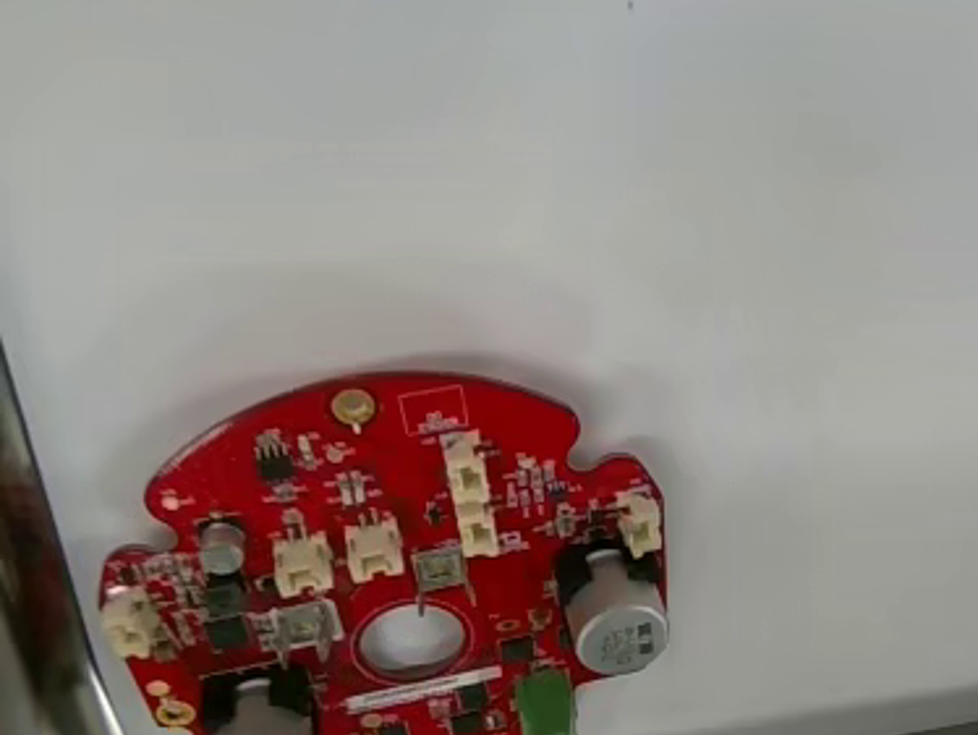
the grey cylinder-shaped component seen at 613,618 width estimate (cm):
1.5
dist the circuit board seen at 288,542 to the grey cylinder-shaped component seen at 613,618 (cm):
5.2
